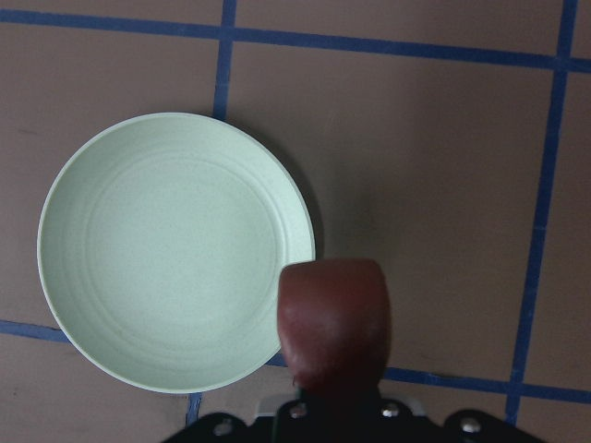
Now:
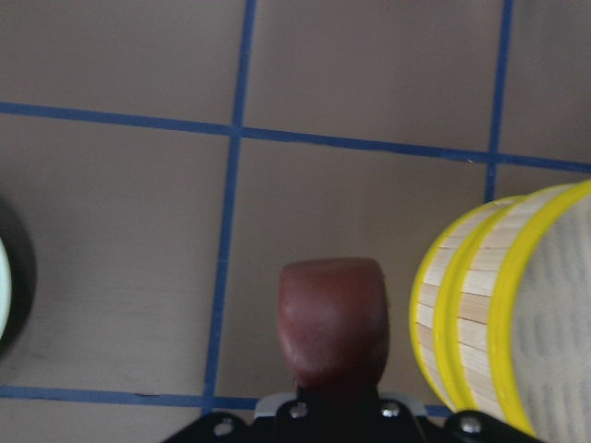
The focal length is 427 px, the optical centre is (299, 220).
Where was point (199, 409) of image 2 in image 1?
[505, 396]
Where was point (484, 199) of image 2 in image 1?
out of view
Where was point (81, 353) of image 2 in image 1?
hidden
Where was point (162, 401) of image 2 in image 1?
[462, 384]
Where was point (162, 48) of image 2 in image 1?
out of view
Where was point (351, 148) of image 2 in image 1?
out of view
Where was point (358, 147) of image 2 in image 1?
out of view
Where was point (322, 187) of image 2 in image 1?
out of view
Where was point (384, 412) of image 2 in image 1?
on the gripper
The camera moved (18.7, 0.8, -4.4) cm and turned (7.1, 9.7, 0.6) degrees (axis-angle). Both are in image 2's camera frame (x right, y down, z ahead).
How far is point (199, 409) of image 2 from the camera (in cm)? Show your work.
Same point in image 1: (505, 396)
Lens distortion: small
With the camera's turn undone = (505, 396) rotated by (-7.1, -9.7, -0.6) degrees = (433, 446)
Disparity in x = 433 - 199 = 234 px
Pixels from centre = 433 - 299 = 134 px
Depth = (focal length * move right - pixels from centre * move ahead) / disparity = (427 * 18.7 - 134 * (-4.4)) / 234 = (7984.9 - (-589.6)) / 234 = 8574.5 / 234 = 36.6 cm
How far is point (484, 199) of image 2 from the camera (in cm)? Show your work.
Same point in image 1: out of view, so can't triangulate
Depth by eye: about 39.4 cm
